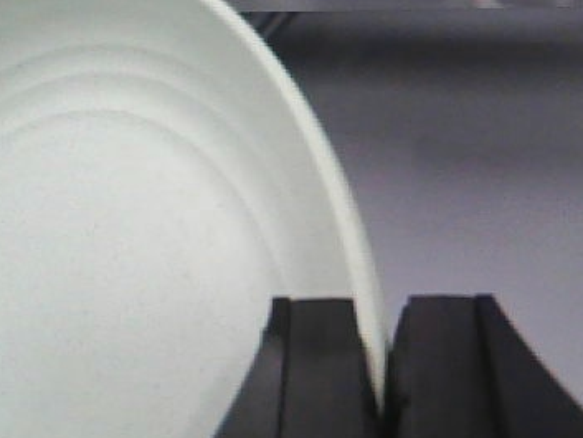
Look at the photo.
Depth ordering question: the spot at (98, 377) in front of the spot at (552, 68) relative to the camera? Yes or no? yes
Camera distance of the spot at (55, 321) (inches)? about 8.5 in
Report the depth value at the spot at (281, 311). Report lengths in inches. about 4.9 in
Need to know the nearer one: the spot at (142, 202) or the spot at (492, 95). the spot at (142, 202)
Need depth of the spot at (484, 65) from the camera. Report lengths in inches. about 80.0 in
